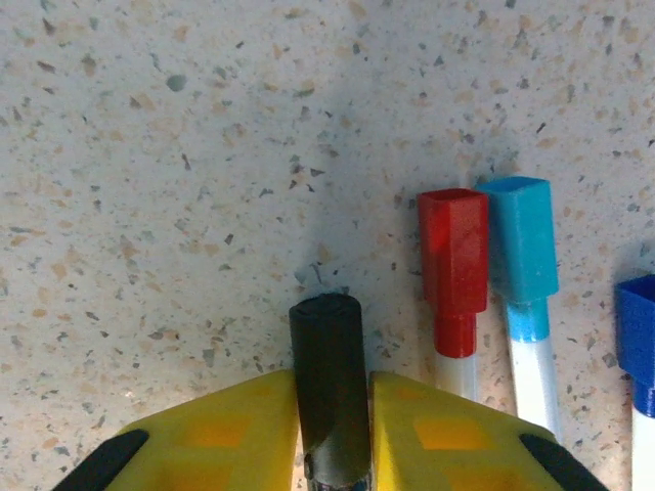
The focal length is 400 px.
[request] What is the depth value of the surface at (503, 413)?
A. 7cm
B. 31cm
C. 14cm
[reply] A. 7cm
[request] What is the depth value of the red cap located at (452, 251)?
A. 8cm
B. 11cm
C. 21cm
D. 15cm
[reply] A. 8cm
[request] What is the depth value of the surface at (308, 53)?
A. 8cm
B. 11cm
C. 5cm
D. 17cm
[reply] A. 8cm
